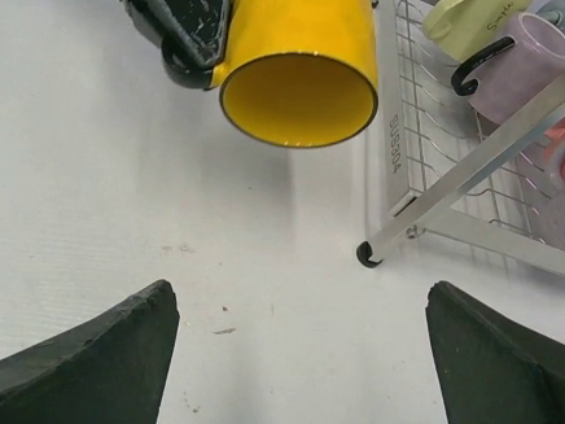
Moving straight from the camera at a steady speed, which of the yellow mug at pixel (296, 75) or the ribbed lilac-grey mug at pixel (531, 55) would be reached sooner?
the yellow mug
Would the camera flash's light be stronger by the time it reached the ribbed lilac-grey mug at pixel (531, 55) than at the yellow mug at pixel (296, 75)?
no
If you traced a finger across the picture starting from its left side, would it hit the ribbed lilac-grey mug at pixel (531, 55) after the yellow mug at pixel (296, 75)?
yes
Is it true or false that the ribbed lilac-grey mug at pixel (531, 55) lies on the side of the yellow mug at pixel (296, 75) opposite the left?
true
